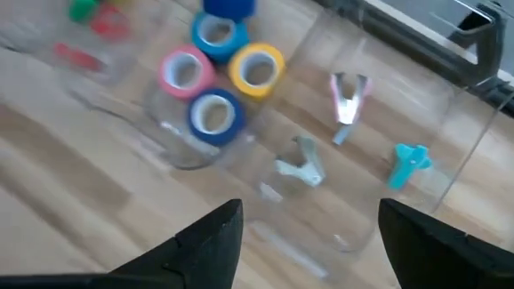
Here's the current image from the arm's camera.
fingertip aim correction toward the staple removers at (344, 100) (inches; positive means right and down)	(2, 0)
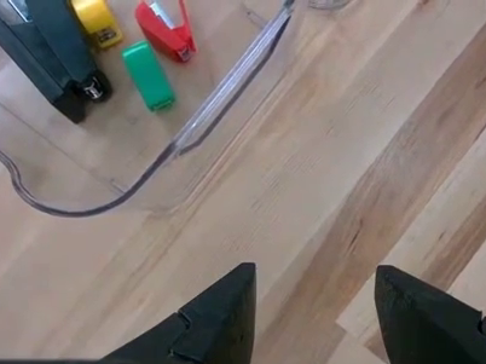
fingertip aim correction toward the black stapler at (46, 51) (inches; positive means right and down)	(-6, -3)
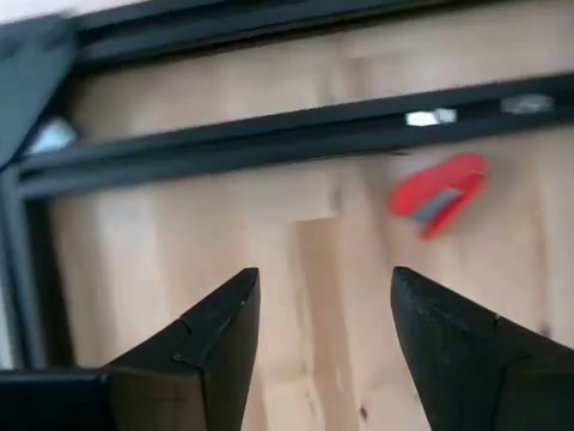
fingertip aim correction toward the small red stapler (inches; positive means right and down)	(2, 0)
